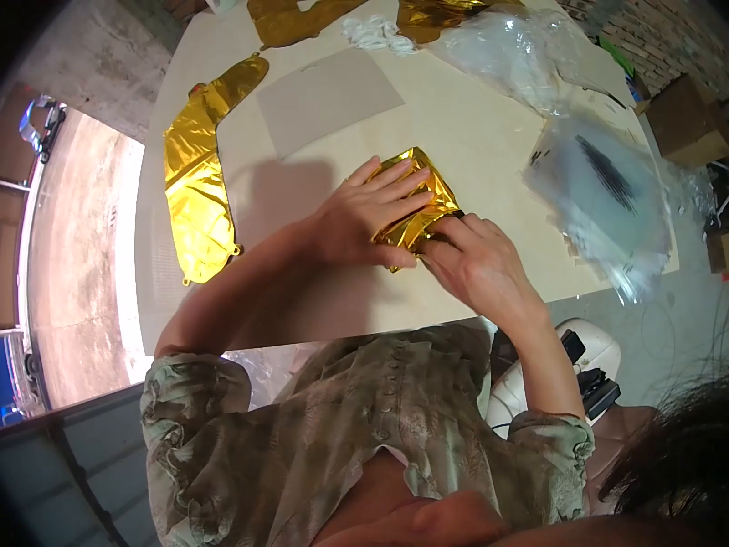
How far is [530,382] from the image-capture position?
0.281 meters

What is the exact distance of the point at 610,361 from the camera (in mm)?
548

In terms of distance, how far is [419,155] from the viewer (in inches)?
12.89

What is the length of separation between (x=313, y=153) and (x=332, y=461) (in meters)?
0.364

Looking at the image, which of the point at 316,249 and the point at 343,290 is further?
the point at 343,290

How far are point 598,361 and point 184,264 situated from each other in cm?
99.3

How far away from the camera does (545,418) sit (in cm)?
26.4

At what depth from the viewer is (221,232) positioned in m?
0.364

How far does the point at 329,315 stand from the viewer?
0.327m

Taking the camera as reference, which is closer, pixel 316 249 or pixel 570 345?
pixel 316 249

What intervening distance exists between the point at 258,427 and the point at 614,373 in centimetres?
91.8

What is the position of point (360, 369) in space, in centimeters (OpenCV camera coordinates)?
(-0.7, 13.6, 38.4)

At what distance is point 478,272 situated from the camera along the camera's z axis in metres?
0.246

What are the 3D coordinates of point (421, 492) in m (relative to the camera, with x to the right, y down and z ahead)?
(0.043, 0.179, 0.176)

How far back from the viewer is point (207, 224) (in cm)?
36.7

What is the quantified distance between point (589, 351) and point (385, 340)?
1.927ft

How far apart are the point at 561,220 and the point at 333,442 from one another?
374 mm

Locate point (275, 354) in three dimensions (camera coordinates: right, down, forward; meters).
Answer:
(-0.429, 0.378, 1.252)

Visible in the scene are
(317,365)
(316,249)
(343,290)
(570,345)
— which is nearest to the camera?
(316,249)

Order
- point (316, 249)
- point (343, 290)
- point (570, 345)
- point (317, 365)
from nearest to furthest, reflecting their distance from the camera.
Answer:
point (316, 249) < point (343, 290) < point (317, 365) < point (570, 345)

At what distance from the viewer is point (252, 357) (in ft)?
4.098

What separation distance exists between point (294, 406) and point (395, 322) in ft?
0.513
